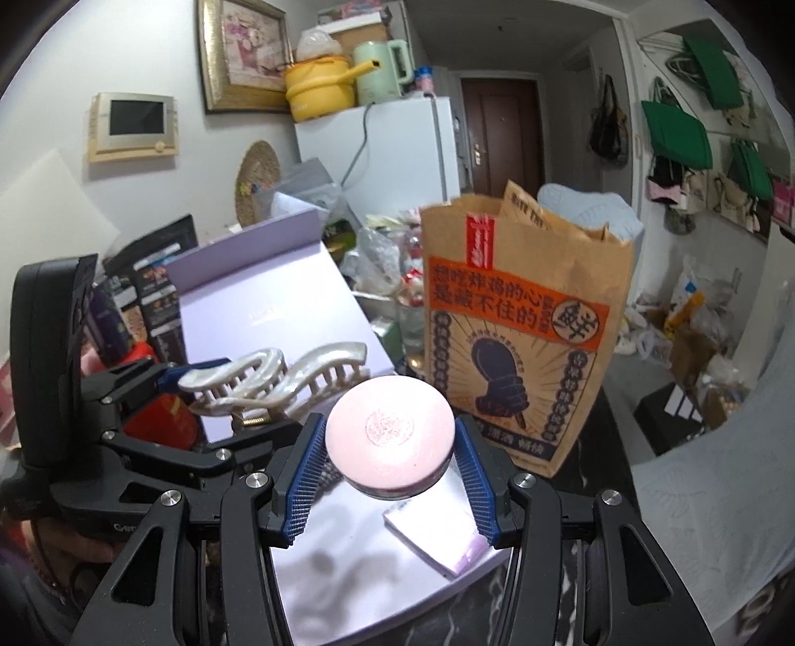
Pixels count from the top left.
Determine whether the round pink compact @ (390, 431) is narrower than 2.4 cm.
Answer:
No
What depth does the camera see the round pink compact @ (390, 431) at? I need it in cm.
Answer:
10.8 cm
